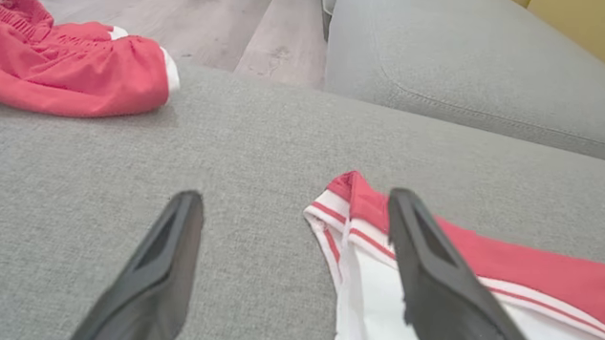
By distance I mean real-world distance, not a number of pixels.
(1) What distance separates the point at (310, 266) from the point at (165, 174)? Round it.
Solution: About 0.10 metres
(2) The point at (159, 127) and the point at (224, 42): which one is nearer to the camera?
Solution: The point at (159, 127)
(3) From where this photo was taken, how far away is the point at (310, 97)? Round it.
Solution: About 0.42 metres
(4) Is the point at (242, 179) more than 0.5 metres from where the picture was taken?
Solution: No
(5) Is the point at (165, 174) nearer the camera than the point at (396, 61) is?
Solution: Yes
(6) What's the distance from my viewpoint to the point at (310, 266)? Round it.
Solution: About 0.23 metres
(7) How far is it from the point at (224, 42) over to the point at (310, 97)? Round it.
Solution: About 1.22 metres
